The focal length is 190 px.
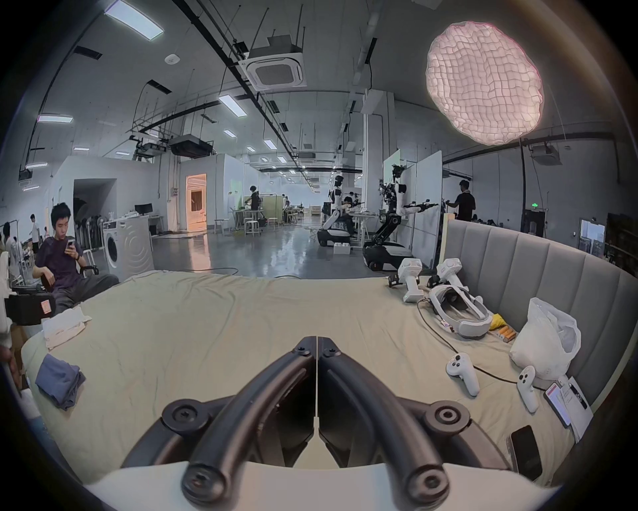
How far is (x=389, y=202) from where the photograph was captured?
8.350ft

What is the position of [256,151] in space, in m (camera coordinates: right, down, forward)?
(-2.593, -4.281, 6.740)

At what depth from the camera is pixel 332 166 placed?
7067 mm

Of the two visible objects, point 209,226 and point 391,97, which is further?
point 209,226

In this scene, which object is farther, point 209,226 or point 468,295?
point 209,226

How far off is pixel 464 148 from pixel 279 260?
8.240 meters

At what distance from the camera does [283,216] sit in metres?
6.712

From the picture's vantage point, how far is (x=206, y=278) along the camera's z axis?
917mm

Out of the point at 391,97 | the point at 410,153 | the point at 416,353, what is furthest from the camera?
the point at 410,153

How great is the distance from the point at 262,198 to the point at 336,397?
7155mm

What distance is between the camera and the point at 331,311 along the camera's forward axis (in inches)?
26.97

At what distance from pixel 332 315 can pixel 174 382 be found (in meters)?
0.540

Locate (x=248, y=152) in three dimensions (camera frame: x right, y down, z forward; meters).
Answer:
(-2.909, -4.263, 6.721)

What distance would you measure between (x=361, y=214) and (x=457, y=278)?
3.472 metres

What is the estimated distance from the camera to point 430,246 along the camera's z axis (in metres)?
2.503

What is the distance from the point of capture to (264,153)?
269.89 inches

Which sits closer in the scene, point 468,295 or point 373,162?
point 468,295

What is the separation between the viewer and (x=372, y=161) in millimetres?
5308

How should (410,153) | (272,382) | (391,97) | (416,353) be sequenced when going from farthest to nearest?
1. (410,153)
2. (391,97)
3. (416,353)
4. (272,382)

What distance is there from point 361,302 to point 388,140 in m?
6.208

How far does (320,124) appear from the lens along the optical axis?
6.361 metres

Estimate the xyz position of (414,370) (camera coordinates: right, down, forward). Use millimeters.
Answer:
(241, 289, 381)

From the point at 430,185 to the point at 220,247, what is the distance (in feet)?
14.111
